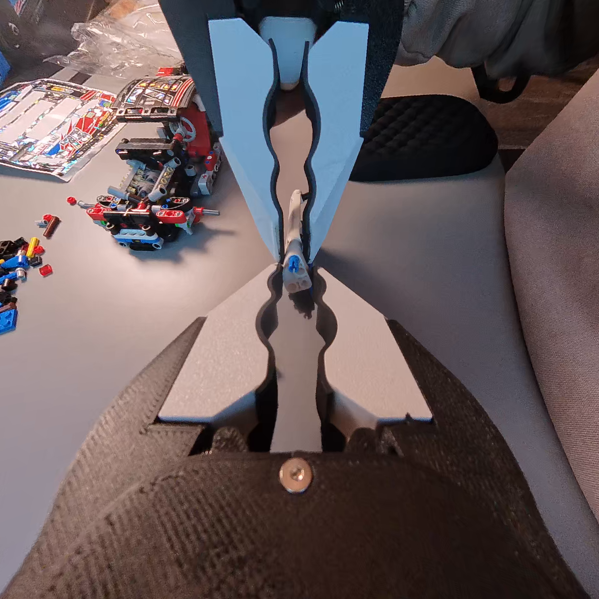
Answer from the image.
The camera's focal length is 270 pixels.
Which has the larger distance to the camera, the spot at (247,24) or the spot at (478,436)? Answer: spot at (247,24)
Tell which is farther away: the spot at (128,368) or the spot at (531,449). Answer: spot at (128,368)
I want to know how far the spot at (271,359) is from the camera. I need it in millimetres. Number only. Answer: 80
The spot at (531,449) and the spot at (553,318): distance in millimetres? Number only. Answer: 79
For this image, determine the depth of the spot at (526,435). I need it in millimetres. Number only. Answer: 160
